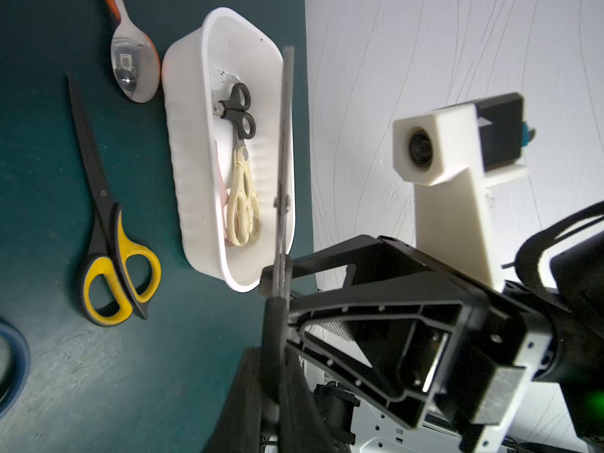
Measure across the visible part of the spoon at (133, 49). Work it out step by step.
Actual span ≈ 3.5 cm
Edge pixels: (110, 52), (155, 48)
Span in pixels = √((155 − 110)² + (52 − 48)²) = 45 px
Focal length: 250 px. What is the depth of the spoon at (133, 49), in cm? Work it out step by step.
Distance from the camera = focal length × actual span ÷ span in pixels = 250 × 3.5 ÷ 45 = 19.4 cm
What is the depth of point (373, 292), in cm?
11.8
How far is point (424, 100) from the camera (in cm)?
50.0
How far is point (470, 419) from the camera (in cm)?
10.3
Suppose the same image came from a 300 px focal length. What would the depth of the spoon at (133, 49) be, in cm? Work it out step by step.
Distance from the camera = focal length × actual span ÷ span in pixels = 300 × 3.5 ÷ 45 = 23.3 cm
